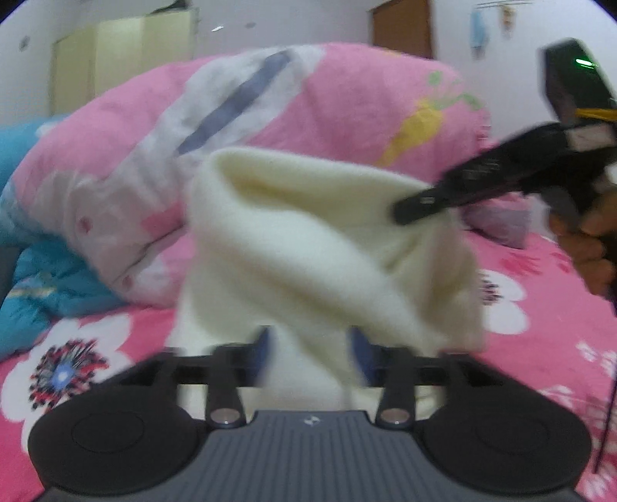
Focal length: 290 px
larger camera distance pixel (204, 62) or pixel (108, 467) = Pixel (204, 62).
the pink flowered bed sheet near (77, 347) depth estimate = 11 inches.
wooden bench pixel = No wooden bench visible.
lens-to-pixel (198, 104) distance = 13 inches.
